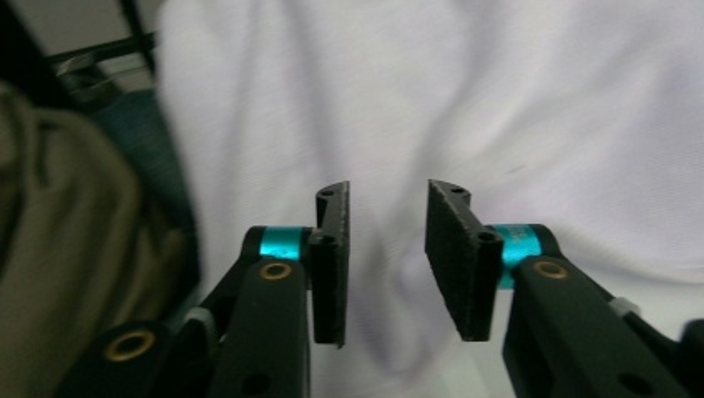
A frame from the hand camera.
**Estimate depth: point 656,314. Answer in meters.**
0.125 m

**If I'm looking through this camera, how far away is point 679,75, in meters?**
0.187 m

**What's the camera depth reading for point 552,29, in meters?**
0.205 m

**In this picture, how far from the camera is point 39,188, in meters?**
0.220 m

**Say the depth of point 153,219. Answer in meters.**
0.277 m

